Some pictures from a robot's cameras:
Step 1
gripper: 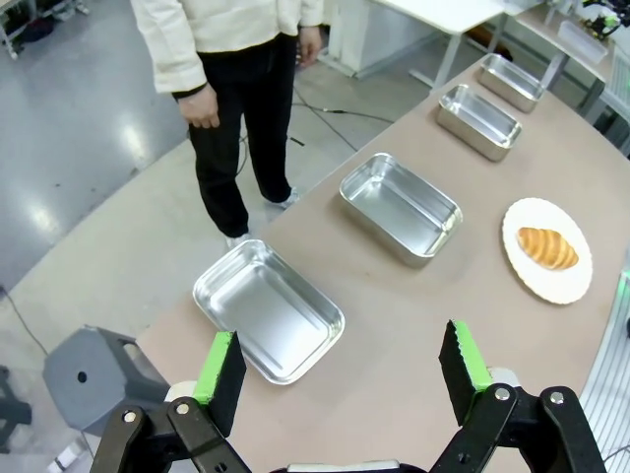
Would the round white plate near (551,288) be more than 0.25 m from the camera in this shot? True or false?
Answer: True
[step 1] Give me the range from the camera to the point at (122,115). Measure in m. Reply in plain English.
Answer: 1.93 m, roughly.
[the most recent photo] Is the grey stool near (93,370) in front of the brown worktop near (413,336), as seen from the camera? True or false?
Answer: False
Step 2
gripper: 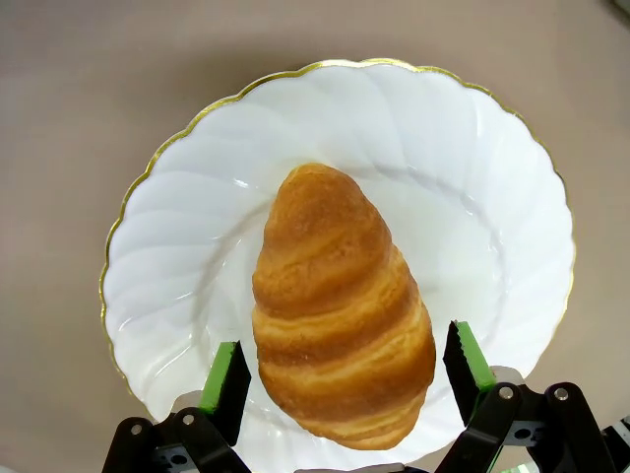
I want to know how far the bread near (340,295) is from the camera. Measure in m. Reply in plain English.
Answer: Estimated at 0.11 m.
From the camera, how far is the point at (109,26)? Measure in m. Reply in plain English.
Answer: Close to 0.10 m.
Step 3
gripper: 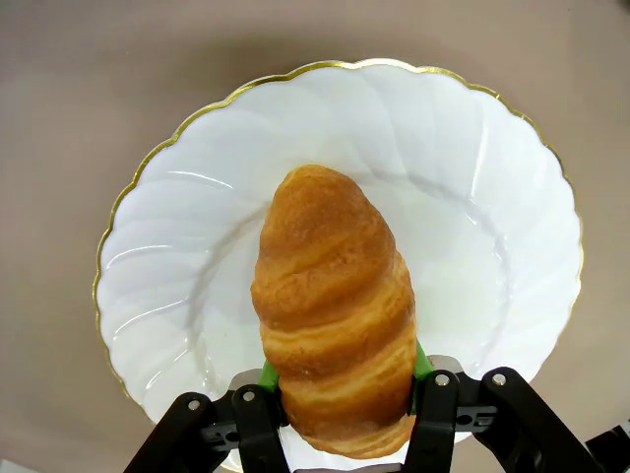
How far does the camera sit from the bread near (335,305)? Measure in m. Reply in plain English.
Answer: Approximately 0.10 m.
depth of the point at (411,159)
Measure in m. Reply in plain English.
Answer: 0.11 m or so.
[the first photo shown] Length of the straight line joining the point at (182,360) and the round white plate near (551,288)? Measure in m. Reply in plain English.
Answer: I'd say 0.62 m.
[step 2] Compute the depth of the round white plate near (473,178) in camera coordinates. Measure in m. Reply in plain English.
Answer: Close to 0.13 m.
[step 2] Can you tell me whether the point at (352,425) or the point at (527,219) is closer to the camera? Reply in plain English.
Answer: That would be the point at (352,425).
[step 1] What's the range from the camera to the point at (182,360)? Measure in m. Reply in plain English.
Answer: Looks like 0.45 m.
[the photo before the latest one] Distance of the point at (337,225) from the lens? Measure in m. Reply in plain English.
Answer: The camera is 0.11 m from the point at (337,225).
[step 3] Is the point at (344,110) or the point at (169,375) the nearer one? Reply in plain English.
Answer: That would be the point at (344,110).
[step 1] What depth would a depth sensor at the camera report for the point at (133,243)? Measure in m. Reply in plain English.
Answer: Its depth is about 1.54 m.
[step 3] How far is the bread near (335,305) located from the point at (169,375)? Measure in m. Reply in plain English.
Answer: It comes to 0.09 m.
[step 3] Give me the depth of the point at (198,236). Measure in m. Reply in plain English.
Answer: Its depth is about 0.12 m.
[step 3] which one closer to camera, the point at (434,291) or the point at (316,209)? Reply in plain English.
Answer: The point at (316,209) is the nearer one.
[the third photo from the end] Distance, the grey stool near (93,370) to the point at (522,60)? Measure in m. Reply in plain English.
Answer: About 3.66 m apart.
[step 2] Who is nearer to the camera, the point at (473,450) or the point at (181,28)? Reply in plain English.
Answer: That's the point at (473,450).
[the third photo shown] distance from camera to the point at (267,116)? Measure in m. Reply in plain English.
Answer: The depth is 0.10 m.
